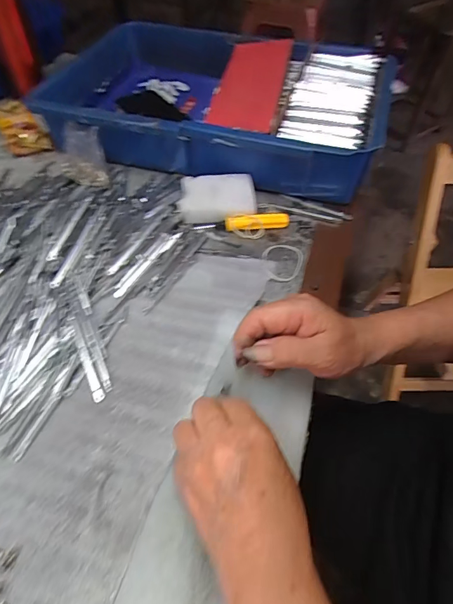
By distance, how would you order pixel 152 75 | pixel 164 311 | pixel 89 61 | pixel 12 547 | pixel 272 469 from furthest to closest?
pixel 152 75
pixel 89 61
pixel 164 311
pixel 12 547
pixel 272 469

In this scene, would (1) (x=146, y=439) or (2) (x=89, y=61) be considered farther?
(2) (x=89, y=61)

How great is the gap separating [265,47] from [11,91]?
0.370 m

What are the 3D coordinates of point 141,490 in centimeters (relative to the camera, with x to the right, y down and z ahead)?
(-5.9, 13.3, 28.1)

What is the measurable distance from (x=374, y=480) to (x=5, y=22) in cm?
68.8

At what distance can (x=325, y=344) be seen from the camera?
279mm

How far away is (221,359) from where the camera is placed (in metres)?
0.336

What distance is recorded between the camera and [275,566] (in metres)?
0.204

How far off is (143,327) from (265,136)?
0.768 feet

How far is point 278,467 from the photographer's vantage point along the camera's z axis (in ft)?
0.765

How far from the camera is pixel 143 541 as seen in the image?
0.261 meters

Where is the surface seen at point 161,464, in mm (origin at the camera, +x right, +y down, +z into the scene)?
(-47, 117, 289)

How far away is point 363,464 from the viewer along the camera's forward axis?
39.3cm

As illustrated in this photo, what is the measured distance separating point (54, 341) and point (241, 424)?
0.629ft

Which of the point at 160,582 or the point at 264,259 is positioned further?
the point at 264,259

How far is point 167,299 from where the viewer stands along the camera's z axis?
38.6 centimetres

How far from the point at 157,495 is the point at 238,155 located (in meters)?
0.346

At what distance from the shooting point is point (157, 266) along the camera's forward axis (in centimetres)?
39.7

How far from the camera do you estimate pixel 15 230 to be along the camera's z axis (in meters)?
0.404

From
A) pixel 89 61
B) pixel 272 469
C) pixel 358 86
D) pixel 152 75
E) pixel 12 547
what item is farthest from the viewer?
pixel 152 75

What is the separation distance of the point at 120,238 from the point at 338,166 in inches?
9.69

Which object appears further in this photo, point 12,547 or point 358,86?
point 358,86

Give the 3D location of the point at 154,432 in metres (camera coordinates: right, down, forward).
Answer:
(-0.055, 0.100, 0.307)
